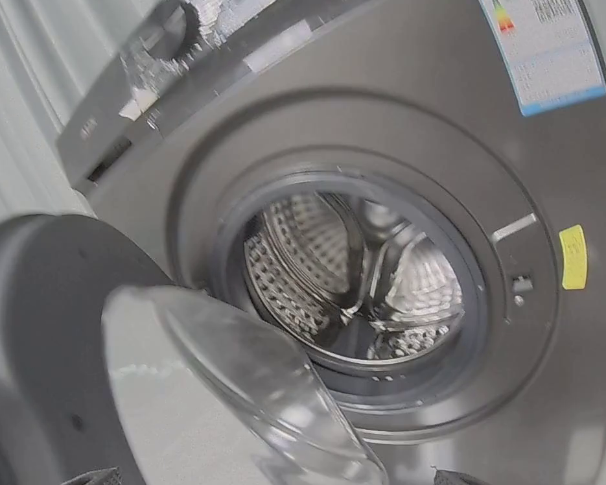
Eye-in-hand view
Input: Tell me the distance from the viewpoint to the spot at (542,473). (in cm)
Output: 33.6 cm or so.
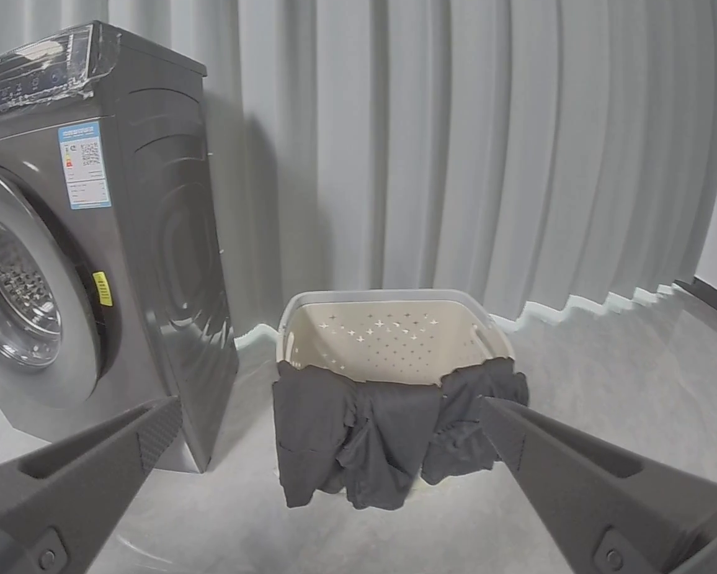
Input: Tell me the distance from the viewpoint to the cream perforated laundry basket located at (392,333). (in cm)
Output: 72.3 cm or so.
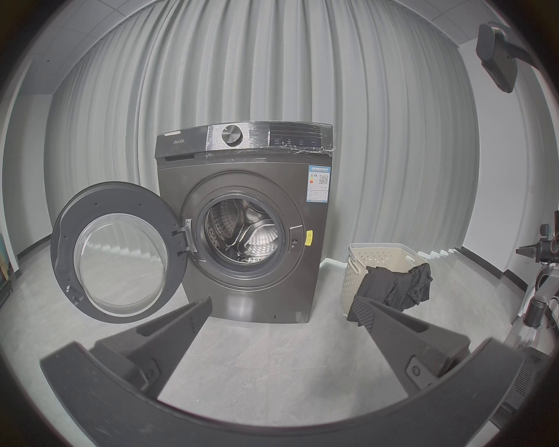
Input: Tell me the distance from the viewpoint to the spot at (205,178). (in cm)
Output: 44.0 cm or so.
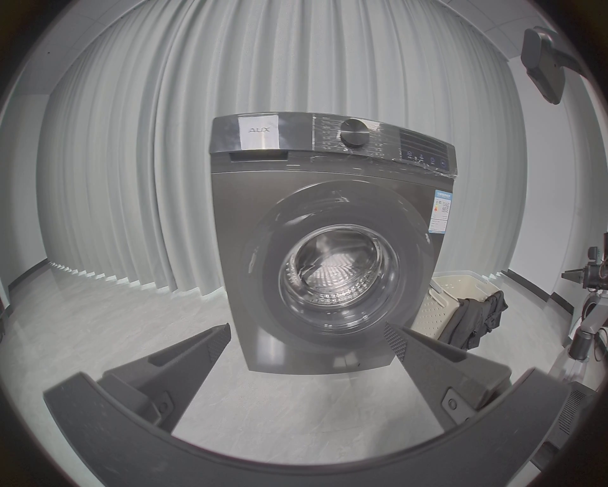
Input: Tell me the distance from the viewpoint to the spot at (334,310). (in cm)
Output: 48.4 cm or so.
